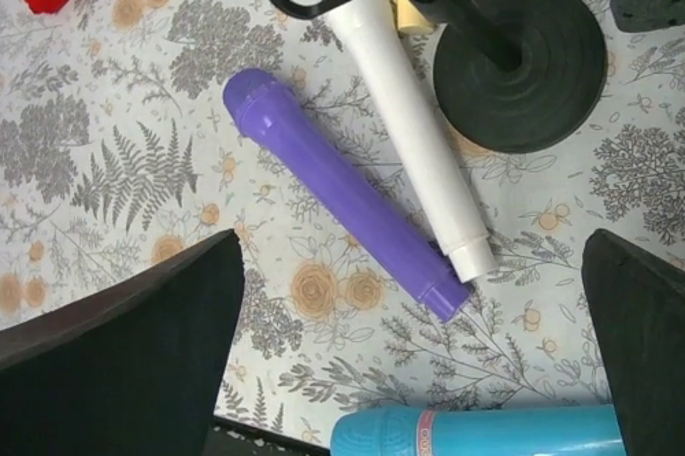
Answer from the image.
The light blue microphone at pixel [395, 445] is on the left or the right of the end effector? Left.
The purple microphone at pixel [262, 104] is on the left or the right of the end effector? Left.
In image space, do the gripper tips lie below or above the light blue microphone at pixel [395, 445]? Above.
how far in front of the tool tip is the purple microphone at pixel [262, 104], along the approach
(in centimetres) 21.7 centimetres.
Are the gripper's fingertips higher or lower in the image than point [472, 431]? Higher.
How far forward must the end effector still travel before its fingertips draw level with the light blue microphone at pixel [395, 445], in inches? 0.6 inches.
